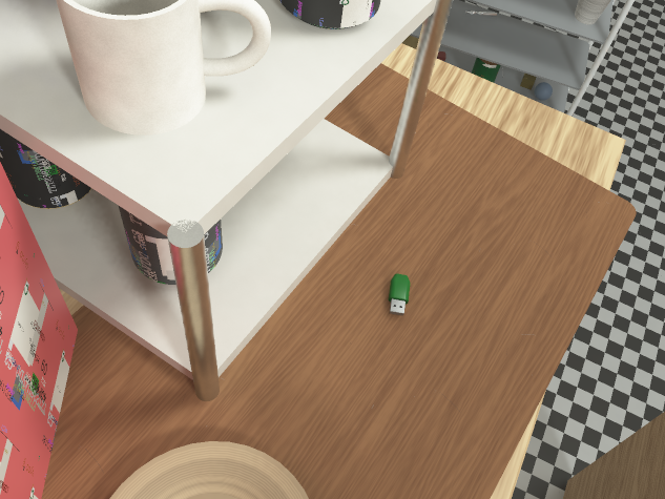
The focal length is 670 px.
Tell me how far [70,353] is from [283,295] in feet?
0.529

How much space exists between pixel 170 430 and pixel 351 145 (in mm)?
305

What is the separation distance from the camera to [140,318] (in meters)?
0.520

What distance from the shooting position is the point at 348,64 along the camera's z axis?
42.4cm

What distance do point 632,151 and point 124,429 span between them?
1.886m

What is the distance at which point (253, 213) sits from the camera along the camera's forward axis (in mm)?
585

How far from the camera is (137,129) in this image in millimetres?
370

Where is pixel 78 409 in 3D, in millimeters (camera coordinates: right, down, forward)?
(-180, 114, 493)

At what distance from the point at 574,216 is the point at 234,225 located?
0.325 metres

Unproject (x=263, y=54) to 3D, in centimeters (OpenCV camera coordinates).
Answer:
(-3.8, -10.8, 37.5)

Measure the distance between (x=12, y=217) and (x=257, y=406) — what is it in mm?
217

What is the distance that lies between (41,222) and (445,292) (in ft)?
1.106

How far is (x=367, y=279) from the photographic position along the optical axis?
57.7 cm

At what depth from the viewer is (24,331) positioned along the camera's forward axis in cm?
41.4

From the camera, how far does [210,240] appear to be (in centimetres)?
51.0

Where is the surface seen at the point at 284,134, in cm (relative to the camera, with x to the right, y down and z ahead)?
(-2.7, -6.5, 38.5)

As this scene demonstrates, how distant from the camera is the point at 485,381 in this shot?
53.4cm

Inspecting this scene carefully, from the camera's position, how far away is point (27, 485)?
1.412 feet
